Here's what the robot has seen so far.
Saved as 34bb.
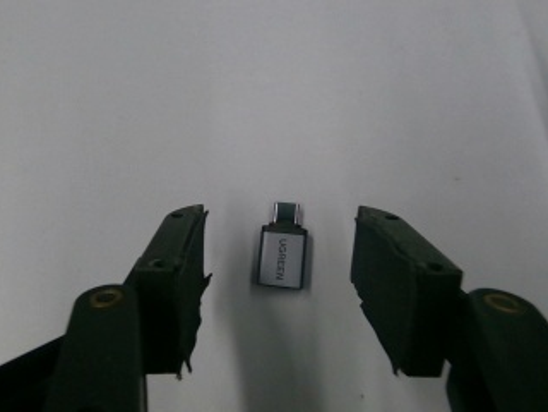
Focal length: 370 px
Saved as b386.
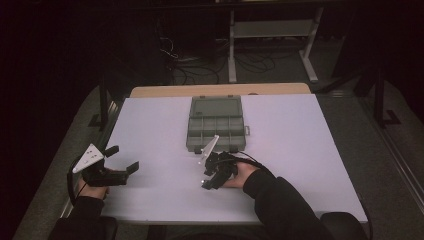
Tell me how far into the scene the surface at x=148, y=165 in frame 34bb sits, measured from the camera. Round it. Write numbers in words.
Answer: five inches
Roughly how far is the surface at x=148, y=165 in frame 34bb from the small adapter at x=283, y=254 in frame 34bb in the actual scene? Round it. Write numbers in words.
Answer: two inches
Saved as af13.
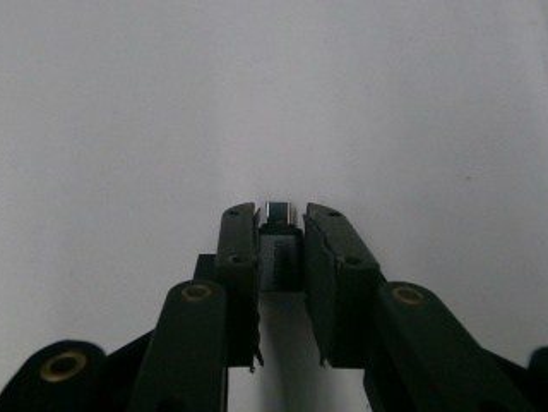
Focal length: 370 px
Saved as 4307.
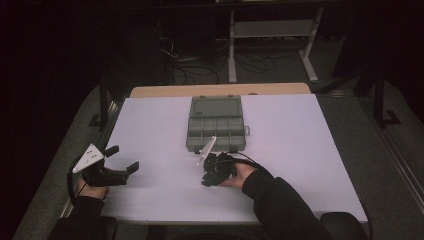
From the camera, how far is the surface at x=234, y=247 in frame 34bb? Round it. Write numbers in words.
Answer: five inches
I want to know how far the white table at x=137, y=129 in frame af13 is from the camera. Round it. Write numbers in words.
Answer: five inches
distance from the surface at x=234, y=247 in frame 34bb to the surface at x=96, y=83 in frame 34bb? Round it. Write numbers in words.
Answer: three inches
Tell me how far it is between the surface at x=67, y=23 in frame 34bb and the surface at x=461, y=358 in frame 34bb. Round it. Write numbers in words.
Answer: seven inches
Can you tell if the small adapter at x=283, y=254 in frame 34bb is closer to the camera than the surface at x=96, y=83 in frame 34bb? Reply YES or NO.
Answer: YES
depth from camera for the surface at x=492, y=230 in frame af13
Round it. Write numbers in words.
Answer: five inches
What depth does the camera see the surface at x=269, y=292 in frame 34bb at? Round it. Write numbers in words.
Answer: five inches
